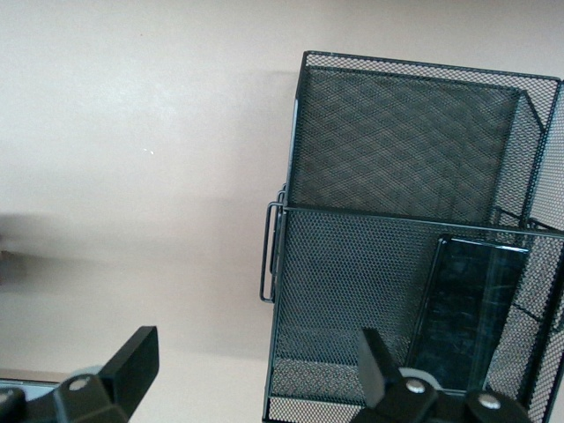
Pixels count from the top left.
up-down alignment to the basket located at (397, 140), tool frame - up 11.6 cm
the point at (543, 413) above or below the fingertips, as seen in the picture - below
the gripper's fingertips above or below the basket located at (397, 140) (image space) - below
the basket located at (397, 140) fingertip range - 30.5 cm
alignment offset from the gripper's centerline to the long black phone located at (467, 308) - right 16.9 cm, down 3.7 cm
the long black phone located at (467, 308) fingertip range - 21.0 cm
